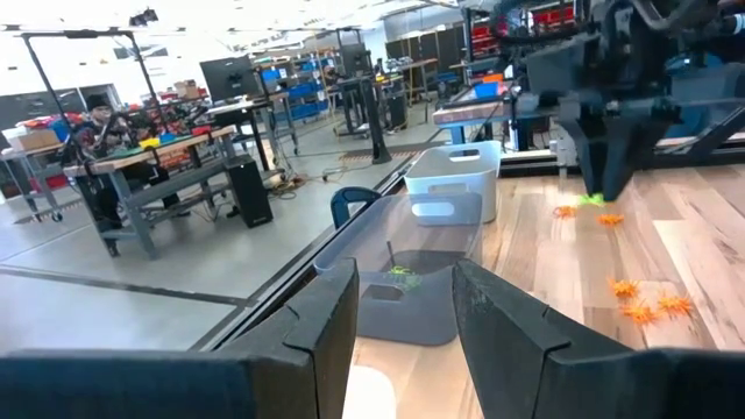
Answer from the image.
the white bin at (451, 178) separation from fingertips:
17.6 in
